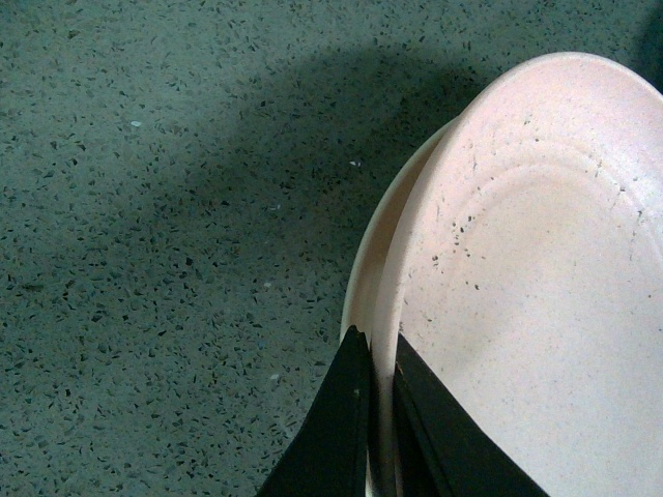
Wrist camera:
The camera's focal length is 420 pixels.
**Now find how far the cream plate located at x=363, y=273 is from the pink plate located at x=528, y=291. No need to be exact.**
About 7 cm

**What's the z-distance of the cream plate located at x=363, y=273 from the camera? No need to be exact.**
About 12 cm

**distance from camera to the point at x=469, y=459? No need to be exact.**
About 6 cm

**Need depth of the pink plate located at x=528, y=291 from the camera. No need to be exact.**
About 15 cm

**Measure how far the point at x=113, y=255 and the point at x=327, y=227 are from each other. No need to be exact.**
About 8 cm

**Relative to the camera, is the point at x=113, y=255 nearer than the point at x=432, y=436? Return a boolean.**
False

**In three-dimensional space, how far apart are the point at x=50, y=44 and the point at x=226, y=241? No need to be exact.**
About 10 cm

